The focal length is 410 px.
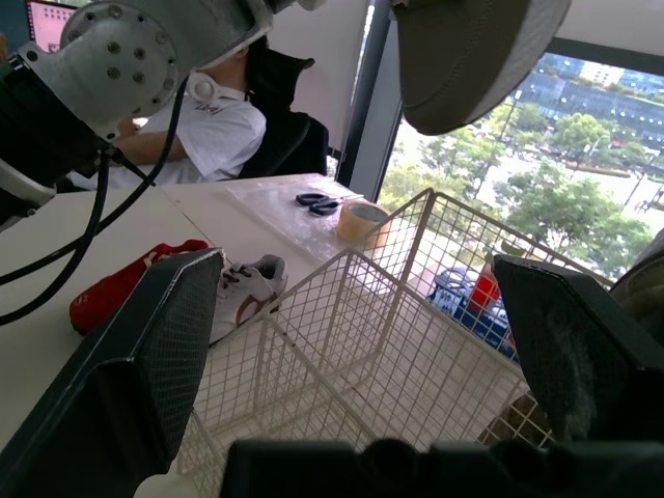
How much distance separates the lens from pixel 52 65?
194 mm

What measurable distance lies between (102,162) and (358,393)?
12.42 inches

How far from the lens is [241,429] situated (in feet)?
1.161

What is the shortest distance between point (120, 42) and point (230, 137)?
798 mm

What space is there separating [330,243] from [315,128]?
456 mm

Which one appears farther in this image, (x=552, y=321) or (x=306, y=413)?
(x=306, y=413)

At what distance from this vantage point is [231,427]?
13.90 inches

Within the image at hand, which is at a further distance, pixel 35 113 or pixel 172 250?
pixel 172 250

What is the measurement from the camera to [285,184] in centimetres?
87.9

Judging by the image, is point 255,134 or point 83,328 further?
point 255,134

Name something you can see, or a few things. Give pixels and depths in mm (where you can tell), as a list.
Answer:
- white shirt (223, 129): 954 mm
- red shoe (125, 285)

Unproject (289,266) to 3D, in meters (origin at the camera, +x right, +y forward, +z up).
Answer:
(-0.065, 0.607, -0.023)

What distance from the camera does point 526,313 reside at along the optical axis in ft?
0.277

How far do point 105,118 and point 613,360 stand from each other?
0.236m

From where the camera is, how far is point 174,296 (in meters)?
0.071

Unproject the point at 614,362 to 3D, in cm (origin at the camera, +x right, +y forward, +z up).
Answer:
(4.3, 6.1, -1.7)

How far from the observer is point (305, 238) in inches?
27.34

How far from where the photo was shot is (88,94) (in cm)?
19.9
